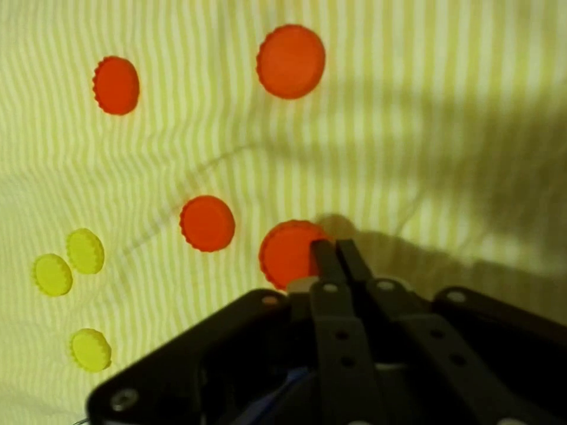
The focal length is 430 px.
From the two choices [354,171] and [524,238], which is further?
[354,171]

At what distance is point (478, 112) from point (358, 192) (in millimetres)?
59

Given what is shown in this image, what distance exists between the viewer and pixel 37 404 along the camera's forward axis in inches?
12.99

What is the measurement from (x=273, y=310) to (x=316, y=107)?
4.64 inches

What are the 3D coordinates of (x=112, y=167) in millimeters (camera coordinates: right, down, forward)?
(-104, -27, 259)

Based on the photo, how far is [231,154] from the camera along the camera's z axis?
225 millimetres

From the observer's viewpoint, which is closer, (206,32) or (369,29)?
(369,29)

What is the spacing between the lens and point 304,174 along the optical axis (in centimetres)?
21.2

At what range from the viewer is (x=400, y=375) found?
9.5 cm

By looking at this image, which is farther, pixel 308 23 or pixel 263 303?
pixel 308 23

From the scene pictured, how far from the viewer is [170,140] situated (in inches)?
9.37

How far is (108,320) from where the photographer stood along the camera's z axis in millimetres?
285

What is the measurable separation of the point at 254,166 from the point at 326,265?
0.299 feet

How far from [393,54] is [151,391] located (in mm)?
161

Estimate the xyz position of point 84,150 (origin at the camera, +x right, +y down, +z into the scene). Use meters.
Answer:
(-0.125, -0.039, 0.266)

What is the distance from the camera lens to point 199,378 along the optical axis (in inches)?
3.59

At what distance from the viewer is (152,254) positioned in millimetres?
260

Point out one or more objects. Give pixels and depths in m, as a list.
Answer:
- orange disc (288, 255): 0.171 m
